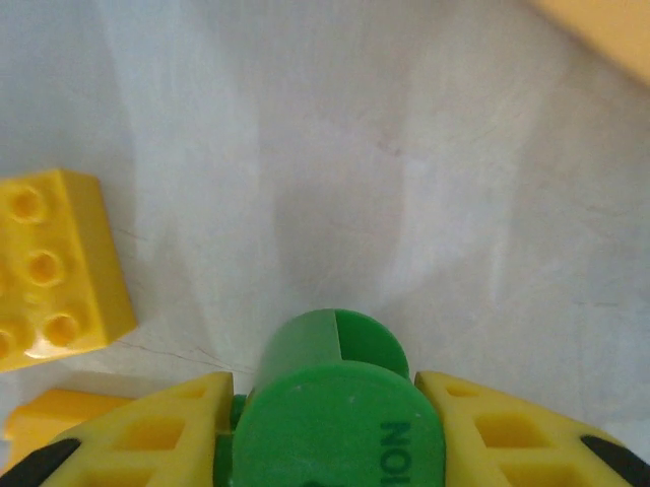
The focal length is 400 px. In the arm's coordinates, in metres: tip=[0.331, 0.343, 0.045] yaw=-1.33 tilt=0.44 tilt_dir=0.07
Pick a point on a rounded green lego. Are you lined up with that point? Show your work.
Rounded green lego: pixel (336, 405)
Going straight down, the gripper lands at: (326, 395)
Offset right in the picture ≈ -0.001 m
Offset up in the picture ≈ 0.008 m, after correcting for the viewing angle (in raw pixels, the point is below the landing spot)
Picture right, in the arm's axes = (cos(yaw), sin(yaw)) = (cos(-1.33), sin(-1.33)) = (0.238, -0.971)
Picture up, in the arm's axes = (-sin(yaw), cos(yaw)) = (0.971, 0.238)
Move = offset right × picture right + offset up × picture up = -0.001 × (0.238, -0.971) + 0.008 × (0.971, 0.238) = (0.008, 0.003) m
Target = tip + move = (0.331, 0.343) + (0.008, 0.003) = (0.339, 0.346) m
Distance to move = √(0.008² + 0.003²) = 0.009 m
Lined up (within 0.02 m)? 0.009 < 0.02, so yes
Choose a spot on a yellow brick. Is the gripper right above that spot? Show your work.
Yellow brick: pixel (51, 270)
Going straight down, the gripper lands at: (326, 395)
Offset right in the picture ≈ -0.069 m
Offset up in the picture ≈ 0.029 m
Picture right, in the arm's axes = (cos(yaw), sin(yaw)) = (cos(-1.33), sin(-1.33)) = (0.238, -0.971)
Picture up, in the arm's axes = (-sin(yaw), cos(yaw)) = (0.971, 0.238)
Move = offset right × picture right + offset up × picture up = -0.069 × (0.238, -0.971) + 0.029 × (0.971, 0.238) = (0.012, 0.074) m
Target = tip + move = (0.331, 0.343) + (0.012, 0.074) = (0.343, 0.417) m
Distance to move = √(0.012² + 0.074²) = 0.075 m
Lined up (within 0.02 m)? 0.075 ≥ 0.02, so no
